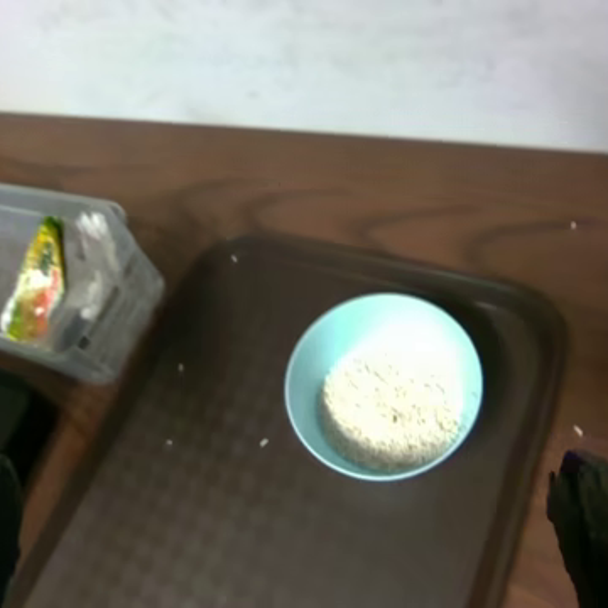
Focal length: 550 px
1. Coming at the blue cup from the side nearest the gripper: is that from the left or right in the image?
Left.
2. Would you be wrong to say the dark brown serving tray near (210, 521) is in neither the centre nor the left of the picture?
Yes.
3. With 12 o'clock as straight ahead, which is closer to the direction of the dark brown serving tray near (210, 521) for a viewer at the camera looking where it looks: 3 o'clock or 9 o'clock?
9 o'clock.
4. When packing items in order from the camera's right side to its left side, would the gripper be packed after the blue cup?
Yes.
